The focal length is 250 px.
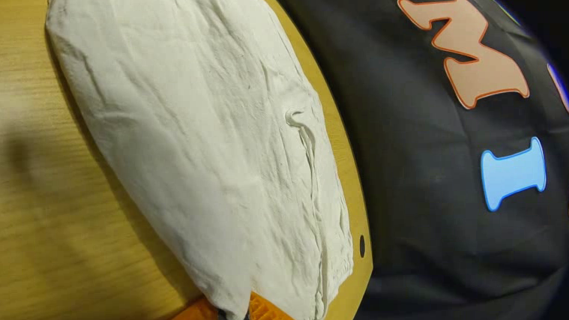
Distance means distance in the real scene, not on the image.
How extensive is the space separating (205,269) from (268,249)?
6.8 centimetres

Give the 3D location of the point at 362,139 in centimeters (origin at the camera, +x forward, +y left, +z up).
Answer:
(65.5, -22.2, 7.1)

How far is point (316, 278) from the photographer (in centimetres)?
21.2

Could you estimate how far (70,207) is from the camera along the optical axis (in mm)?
67

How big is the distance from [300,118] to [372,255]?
1.864 feet

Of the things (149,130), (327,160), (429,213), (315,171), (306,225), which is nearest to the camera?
(149,130)

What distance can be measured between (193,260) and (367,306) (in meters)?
0.80

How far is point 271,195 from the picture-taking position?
19.1 cm

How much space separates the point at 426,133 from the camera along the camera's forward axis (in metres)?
0.55

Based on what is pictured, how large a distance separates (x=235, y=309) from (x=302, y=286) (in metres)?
0.11

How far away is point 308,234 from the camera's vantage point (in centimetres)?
22.2

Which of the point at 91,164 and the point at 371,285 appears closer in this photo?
the point at 91,164

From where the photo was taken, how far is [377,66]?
23.64 inches

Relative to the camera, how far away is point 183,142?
0.402 feet

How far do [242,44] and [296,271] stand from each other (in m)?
0.23

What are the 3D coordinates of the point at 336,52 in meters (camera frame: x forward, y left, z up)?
(0.656, -0.174, 0.368)

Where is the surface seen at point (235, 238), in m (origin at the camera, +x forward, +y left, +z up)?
(0.134, 0.028, -0.053)

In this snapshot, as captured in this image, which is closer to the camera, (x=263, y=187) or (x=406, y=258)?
(x=263, y=187)

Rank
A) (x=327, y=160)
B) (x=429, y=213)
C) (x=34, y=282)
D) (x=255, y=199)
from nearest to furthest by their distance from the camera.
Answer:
(x=34, y=282)
(x=255, y=199)
(x=327, y=160)
(x=429, y=213)

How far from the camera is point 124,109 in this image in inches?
3.66

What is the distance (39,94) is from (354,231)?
1.753ft

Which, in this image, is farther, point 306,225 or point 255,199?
point 306,225

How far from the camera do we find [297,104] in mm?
322
